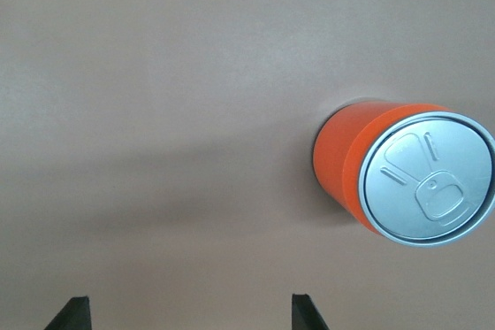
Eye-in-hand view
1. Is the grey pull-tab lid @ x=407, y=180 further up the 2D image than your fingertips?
yes
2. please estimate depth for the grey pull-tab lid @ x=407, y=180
about 397 mm
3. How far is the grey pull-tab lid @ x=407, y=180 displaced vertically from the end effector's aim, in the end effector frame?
27 mm up
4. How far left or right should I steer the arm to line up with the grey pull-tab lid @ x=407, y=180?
238 mm to the right
